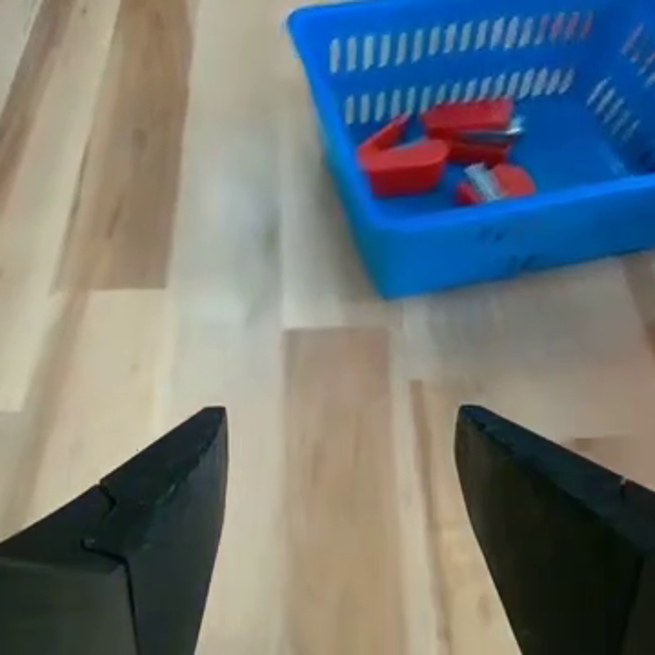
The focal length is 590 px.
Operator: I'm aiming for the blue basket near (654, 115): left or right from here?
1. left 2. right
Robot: 2
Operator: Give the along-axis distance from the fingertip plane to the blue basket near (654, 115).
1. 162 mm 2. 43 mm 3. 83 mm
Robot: 1
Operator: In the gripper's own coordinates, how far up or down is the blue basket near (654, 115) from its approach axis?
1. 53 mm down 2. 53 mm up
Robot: 2
